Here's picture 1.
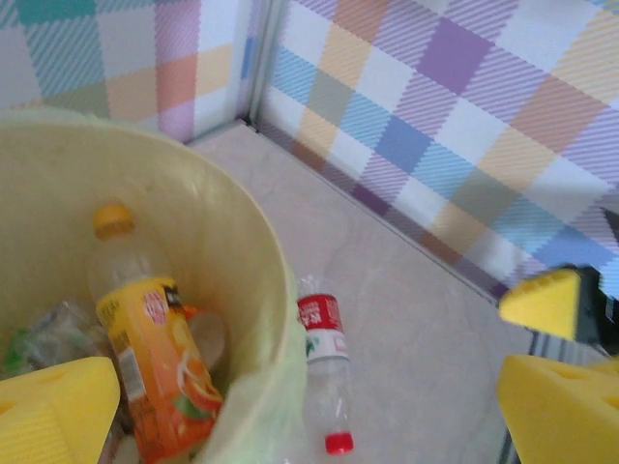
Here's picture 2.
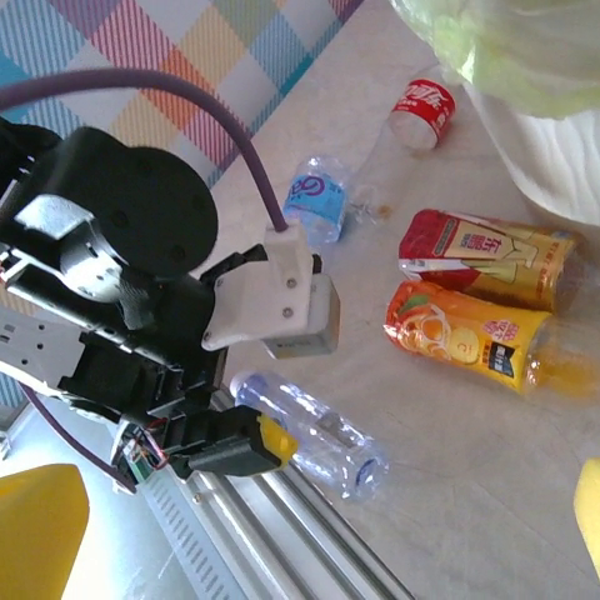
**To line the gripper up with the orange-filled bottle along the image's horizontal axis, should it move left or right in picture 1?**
left

